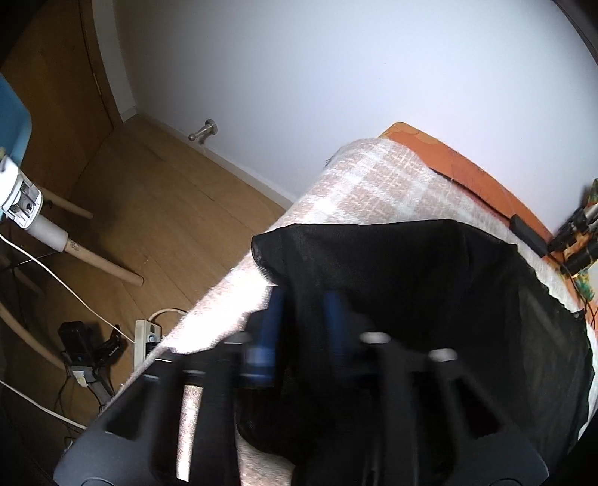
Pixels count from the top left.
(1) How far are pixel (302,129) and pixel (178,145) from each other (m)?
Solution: Close to 0.531 metres.
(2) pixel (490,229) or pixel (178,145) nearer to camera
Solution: Pixel (490,229), I think.
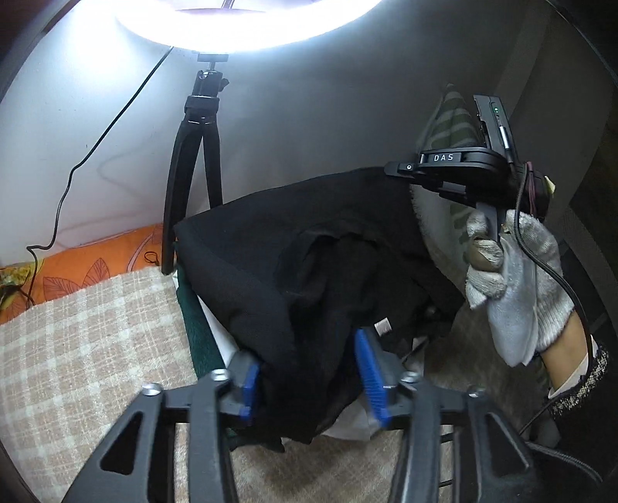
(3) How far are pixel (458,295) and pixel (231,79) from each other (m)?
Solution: Close to 0.355 metres.
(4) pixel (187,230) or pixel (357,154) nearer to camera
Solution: Pixel (187,230), I think.
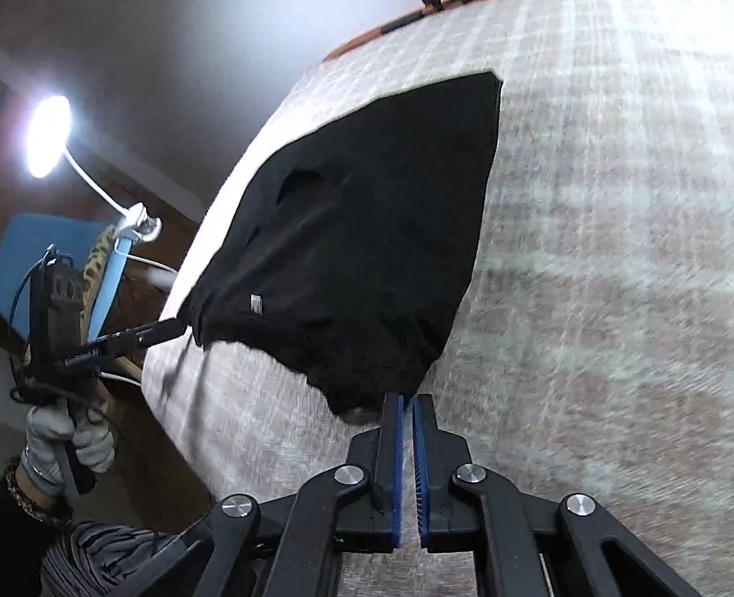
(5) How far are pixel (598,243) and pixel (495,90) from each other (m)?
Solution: Close to 0.140 metres.
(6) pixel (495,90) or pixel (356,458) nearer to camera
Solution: Pixel (356,458), I think.
